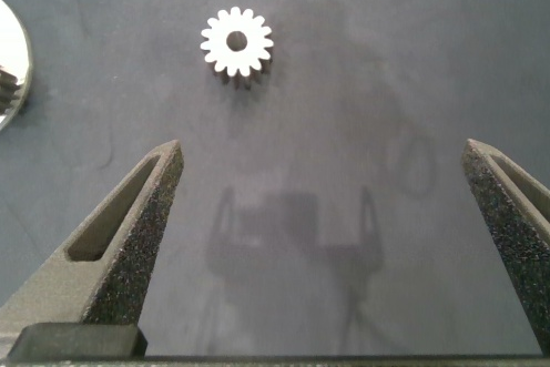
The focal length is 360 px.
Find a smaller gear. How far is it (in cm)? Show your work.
Position in the image: (237, 44)
Opposite edges: (215, 17), (263, 73)
Apparent size = sqrt((263 - 215)**2 + (73 - 17)**2) = 74 px
True size ~ 5.3 cm
Distance from the camera = focal length * true size / apparent size = 360 * 5.3 / 74 = 25.8 cm
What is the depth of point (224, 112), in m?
0.282
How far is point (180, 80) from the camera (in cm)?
28.2
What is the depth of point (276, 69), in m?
0.286
